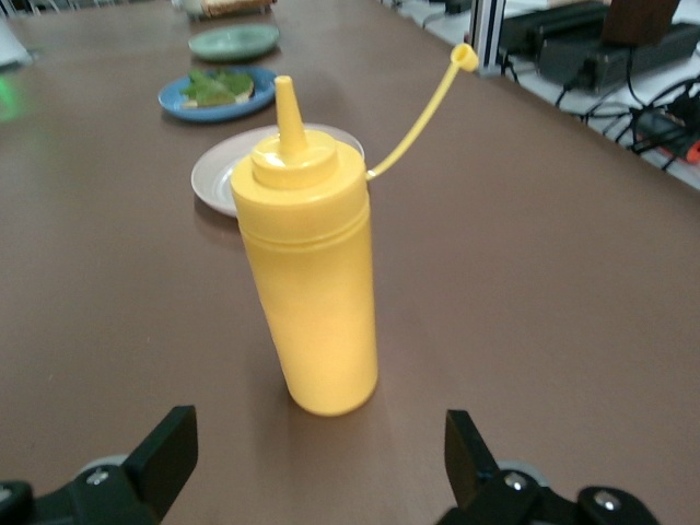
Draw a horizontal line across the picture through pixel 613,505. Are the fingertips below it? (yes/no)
No.
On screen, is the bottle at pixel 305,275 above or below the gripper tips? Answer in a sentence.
In the shot, the bottle at pixel 305,275 is above the gripper tips.
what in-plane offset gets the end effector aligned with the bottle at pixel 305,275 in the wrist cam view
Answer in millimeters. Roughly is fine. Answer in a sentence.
Aligning the claw with the bottle at pixel 305,275 in the gripper's own frame takes 9 millimeters to the left and 52 millimeters up.
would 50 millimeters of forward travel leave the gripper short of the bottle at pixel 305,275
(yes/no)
no
